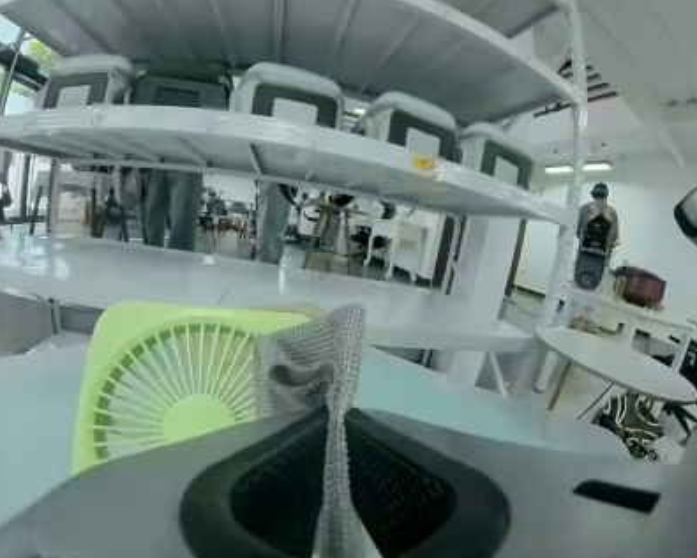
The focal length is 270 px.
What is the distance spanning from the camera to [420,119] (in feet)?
2.299

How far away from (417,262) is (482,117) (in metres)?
2.726

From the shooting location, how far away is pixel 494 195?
2.037ft

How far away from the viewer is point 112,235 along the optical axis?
7.027ft

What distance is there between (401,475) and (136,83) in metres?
0.950

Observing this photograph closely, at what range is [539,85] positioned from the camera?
0.648m

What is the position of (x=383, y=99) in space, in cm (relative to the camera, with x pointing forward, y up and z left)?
(67.5, 51.4, -10.6)

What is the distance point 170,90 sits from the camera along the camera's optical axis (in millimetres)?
542

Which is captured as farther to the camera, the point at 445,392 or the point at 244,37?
the point at 244,37

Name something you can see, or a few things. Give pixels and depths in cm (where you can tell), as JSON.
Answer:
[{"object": "grey mesh cloth", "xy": [330, 394]}, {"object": "fan", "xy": [180, 380], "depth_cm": 11.8}]

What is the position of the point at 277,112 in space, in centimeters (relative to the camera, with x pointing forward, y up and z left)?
(62.3, 44.6, 18.4)

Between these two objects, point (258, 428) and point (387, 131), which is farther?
point (387, 131)

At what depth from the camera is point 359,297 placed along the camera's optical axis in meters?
0.879

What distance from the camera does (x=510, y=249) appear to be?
1.234 metres

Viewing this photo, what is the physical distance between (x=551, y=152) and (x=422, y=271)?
320.0 cm

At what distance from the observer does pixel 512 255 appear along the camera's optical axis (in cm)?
124.5

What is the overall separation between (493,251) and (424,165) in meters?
0.848
